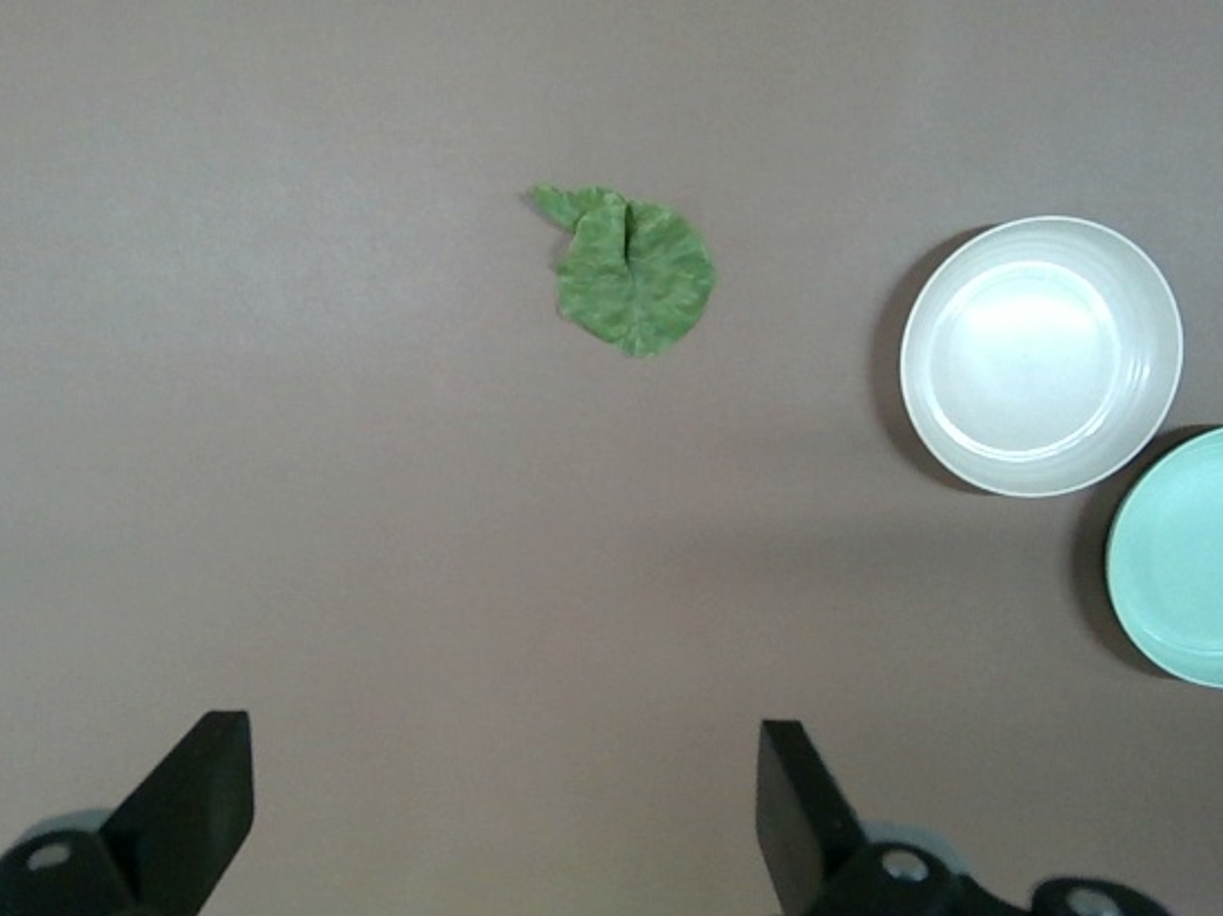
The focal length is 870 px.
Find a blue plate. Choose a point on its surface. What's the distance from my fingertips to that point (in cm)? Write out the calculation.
Where the fingertips would meet: at (506, 762), depth ≈ 16.4 cm
Blue plate: at (1188, 528), depth ≈ 63.5 cm
Ahead = object depth - fingertip depth = 63.5 - 16.4 = 47.1 cm
Right of the fingertips ≈ 47.7 cm
Down from the fingertips ≈ 0.6 cm
Total distance = √(ahead² + right² + down²) = √(47.1² + 47.7² + 0.6²) = 67.0 cm
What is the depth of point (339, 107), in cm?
61.2
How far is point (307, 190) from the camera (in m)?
0.620
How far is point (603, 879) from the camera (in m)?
0.686
